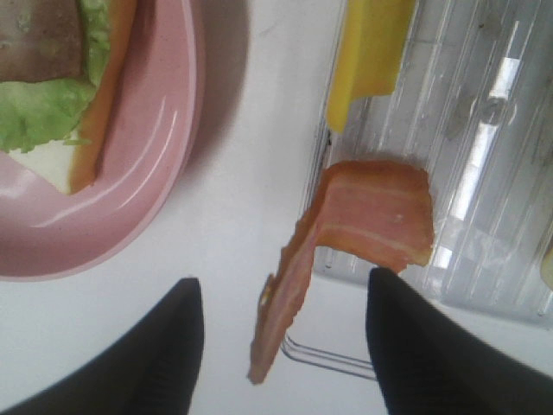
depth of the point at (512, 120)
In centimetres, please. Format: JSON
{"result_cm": 17.9}

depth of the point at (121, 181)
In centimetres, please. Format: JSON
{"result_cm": 20.7}

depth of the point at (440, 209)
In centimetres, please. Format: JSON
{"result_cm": 19.5}

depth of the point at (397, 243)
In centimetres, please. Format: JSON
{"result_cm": 18.6}

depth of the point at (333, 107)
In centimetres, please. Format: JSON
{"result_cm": 11.1}

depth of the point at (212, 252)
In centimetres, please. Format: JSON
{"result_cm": 22.2}

